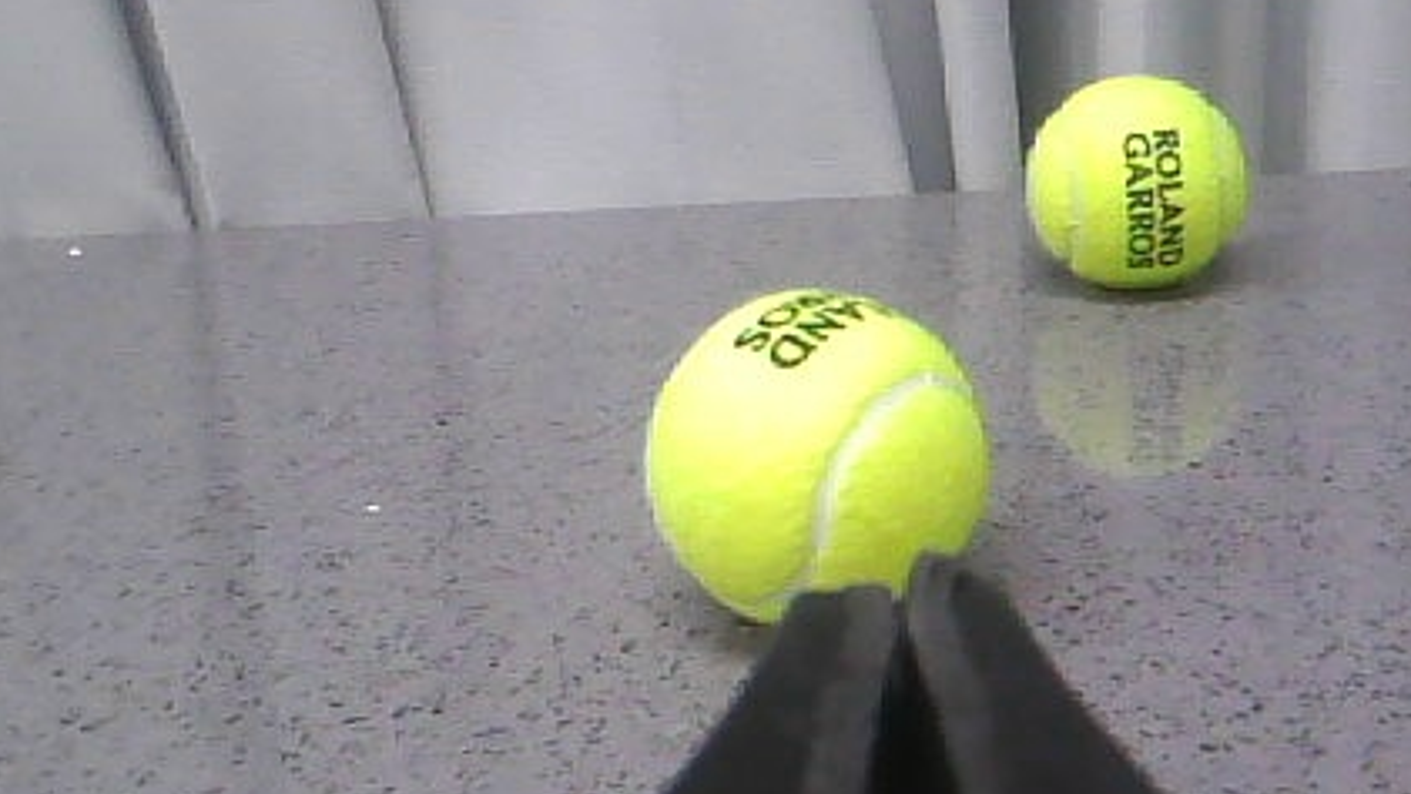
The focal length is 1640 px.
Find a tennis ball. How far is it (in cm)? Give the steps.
Pixel: (812, 437)
Edges: (649, 485), (978, 407)
Size in pixels = sqrt((978 - 649)**2 + (485 - 407)**2) = 338 px
Actual size ~ 6.6 cm
Depth = focal length * actual size / size in pixels = 1640 * 6.6 / 338 = 32.0 cm
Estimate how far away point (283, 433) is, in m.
0.457
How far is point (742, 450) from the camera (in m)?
0.303
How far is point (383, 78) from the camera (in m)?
0.650
